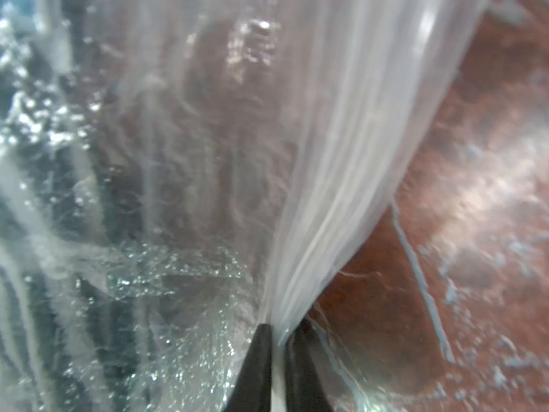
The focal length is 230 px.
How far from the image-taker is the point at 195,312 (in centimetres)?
10.7

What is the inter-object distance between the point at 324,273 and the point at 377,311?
22mm

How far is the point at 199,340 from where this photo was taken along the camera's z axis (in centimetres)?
11.0

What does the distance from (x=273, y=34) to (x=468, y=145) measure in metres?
0.06

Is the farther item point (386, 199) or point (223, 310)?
point (223, 310)

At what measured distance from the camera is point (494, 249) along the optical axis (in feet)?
0.21

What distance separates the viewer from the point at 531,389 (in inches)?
2.79

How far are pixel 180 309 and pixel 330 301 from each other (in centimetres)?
6.9

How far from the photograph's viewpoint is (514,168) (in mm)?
59

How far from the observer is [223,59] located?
0.240ft

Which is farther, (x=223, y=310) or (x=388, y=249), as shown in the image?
(x=223, y=310)

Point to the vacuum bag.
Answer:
[343, 171]

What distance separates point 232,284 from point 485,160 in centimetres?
9.4

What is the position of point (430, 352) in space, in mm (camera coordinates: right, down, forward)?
(54, 47, 79)

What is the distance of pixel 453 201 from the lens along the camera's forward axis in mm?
65

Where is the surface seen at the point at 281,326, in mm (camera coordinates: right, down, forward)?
(3, 45, 92)

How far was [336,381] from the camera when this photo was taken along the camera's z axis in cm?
9.4

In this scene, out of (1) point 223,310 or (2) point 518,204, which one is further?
(1) point 223,310
